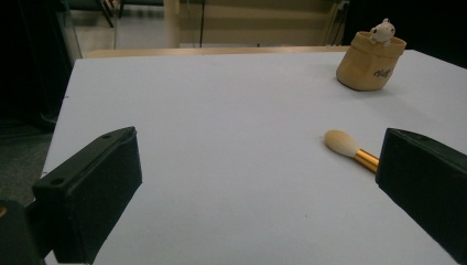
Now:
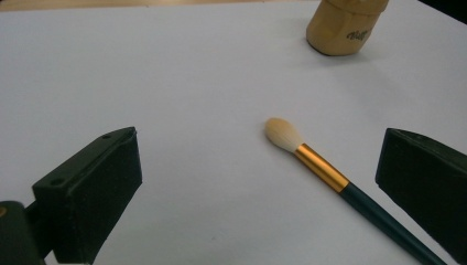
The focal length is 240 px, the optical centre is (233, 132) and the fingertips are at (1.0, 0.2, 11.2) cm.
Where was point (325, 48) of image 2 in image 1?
[356, 84]
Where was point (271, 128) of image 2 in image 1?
[332, 137]
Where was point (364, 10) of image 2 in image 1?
[386, 53]
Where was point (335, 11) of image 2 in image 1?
[362, 55]
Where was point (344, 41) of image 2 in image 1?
[372, 78]
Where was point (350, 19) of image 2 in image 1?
[376, 60]
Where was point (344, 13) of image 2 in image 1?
[370, 56]
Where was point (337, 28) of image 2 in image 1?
[365, 67]
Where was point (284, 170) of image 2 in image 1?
[348, 170]
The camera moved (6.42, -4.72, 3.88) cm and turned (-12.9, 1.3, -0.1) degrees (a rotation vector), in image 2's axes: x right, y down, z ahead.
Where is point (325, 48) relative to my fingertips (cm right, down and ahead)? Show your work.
Same point in image 1: (356, 84)
Lens distortion: small
With the camera's turn undone = (356, 84) rotated by (12.9, -1.3, 0.1) degrees = (358, 25)
Disparity in x = 358 - 325 = 33 px
Pixels from centre = 358 - 233 = 125 px
Depth = (focal length * move right - pixels from centre * move ahead) / disparity = (240 * 6.42 - 125 * 3.88) / 33 = (1540.8 - 485) / 33 = 1055.8 / 33 = 32.0 cm
Right of the camera ≈ 12.4 cm
Down from the camera ≈ -11.4 cm
Offset = (right, down, depth) - fingertips = (12.4, -11.4, 32.0) - (1.0, 0.2, 11.2) = (11.4, -11.6, 20.8) cm
Between the fingers? no
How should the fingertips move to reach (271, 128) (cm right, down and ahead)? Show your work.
Same point in image 1: (332, 137)
Lens distortion: small
With the camera's turn undone = (332, 137) rotated by (12.9, -1.3, 0.1) degrees = (328, 83)
Disparity in x = 328 - 271 = 57 px
Pixels from centre = 328 - 233 = 95 px
Depth = (focal length * move right - pixels from centre * move ahead) / disparity = (240 * 6.42 - 95 * 3.88) / 57 = (1540.8 - 368.6) / 57 = 1172.2 / 57 = 20.6 cm
Right of the camera = (x - centre x) * depth / focal length = (271 - 233) * 20.6 / 240 = 3.3 cm
Down from the camera = (y - centre y) * depth / focal length = (128 - 132) * 20.6 / 240 = -0.3 cm
Offset = (right, down, depth) - fingertips = (3.3, -0.3, 20.6) - (1.0, 0.2, 11.2) = (2.3, -0.5, 9.4) cm
Between the fingers? no
